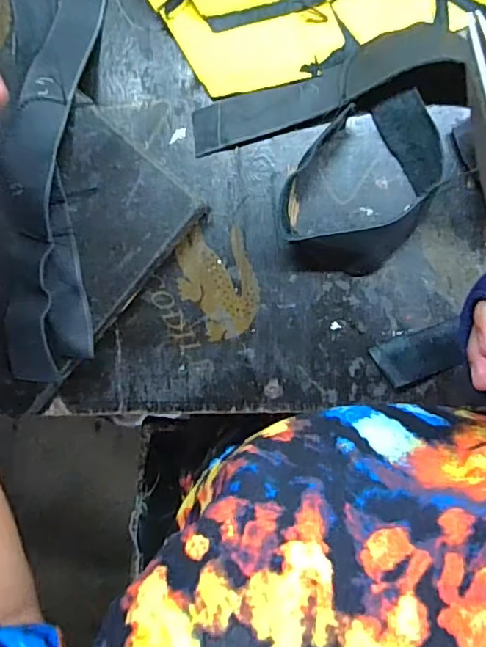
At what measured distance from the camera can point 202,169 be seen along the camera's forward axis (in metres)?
0.385

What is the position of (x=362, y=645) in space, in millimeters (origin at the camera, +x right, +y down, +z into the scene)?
(46, 123, 208)

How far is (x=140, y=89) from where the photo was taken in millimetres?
388

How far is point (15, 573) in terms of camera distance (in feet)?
1.125

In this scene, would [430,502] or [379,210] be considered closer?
[430,502]

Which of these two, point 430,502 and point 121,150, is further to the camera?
point 121,150

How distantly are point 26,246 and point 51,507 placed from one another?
90.5 cm

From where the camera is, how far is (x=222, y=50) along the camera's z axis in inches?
14.58

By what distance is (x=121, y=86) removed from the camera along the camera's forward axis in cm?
38.9

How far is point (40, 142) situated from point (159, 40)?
0.357 ft

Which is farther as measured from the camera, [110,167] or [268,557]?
[110,167]

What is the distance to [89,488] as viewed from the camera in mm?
1178

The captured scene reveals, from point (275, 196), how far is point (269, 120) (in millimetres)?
50

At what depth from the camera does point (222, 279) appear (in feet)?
1.274

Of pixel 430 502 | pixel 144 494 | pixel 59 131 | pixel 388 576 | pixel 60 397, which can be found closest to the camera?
pixel 388 576

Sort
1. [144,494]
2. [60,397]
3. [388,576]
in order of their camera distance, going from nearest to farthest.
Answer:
1. [388,576]
2. [60,397]
3. [144,494]

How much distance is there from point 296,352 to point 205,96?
187mm

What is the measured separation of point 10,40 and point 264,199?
210 mm

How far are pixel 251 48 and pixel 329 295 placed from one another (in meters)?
0.171

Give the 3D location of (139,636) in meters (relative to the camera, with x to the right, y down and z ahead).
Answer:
(-0.040, 0.122, 0.217)

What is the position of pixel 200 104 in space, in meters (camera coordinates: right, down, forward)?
(-0.028, -0.151, 0.382)

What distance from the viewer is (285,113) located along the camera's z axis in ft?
1.213

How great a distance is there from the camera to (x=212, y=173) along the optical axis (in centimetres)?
38.5
